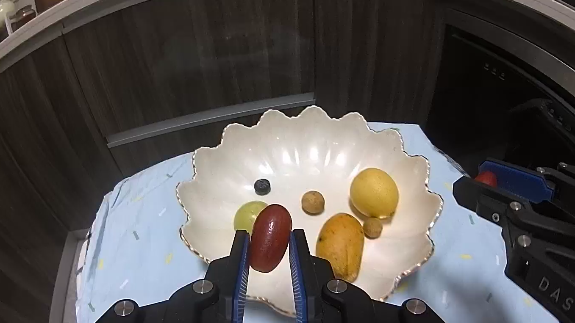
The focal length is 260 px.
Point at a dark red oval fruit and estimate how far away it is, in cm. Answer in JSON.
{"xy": [270, 234], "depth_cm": 11.6}
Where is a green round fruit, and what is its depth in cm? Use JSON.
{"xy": [247, 213], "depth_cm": 26.2}
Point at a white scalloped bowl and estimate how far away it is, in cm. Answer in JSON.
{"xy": [306, 152], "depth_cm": 36.9}
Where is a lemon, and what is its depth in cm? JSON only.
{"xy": [374, 194], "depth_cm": 26.6}
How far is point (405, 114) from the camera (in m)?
0.77
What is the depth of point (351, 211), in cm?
30.8
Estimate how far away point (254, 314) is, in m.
0.23
